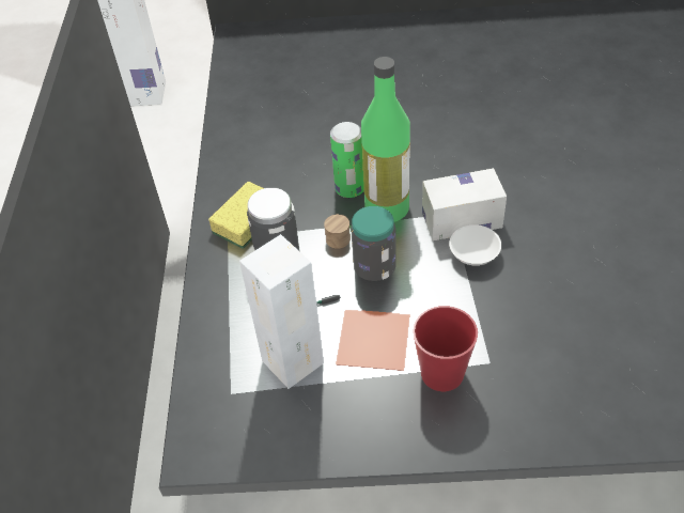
How far back is the spot at pixel 232,229 relative to the box located at 283,309, as seen by the camera (m)? Tell me briefly. The spot at pixel 232,229 is 0.29 m farther back.
Tell me the distance from the camera to the can located at 347,159. (Unit: m) Tell me briefly. Approximately 1.39 m.
What's the camera's distance to the cup located at 444,341 (m)? Tell me briefly. Estimated at 1.22 m.
Based on this photo, what's the distance between the cup located at 444,341 and the can located at 347,159 (m)? Tell me briefly. Approximately 0.36 m.
Is the bottle located at 386,145 less than 2.7 m away from where the picture was taken? Write 1 for yes and 0 for no. 1
